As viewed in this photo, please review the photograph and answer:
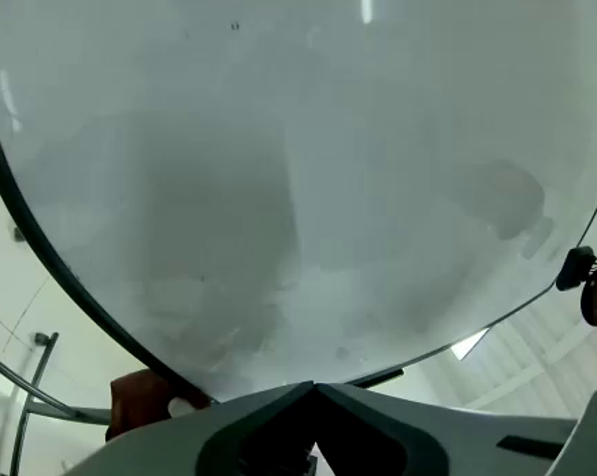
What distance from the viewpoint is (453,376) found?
6.059 ft

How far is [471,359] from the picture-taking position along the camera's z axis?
67.01 inches

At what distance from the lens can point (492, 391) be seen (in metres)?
1.290

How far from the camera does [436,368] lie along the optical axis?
6.537 ft

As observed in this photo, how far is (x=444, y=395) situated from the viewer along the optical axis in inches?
66.49
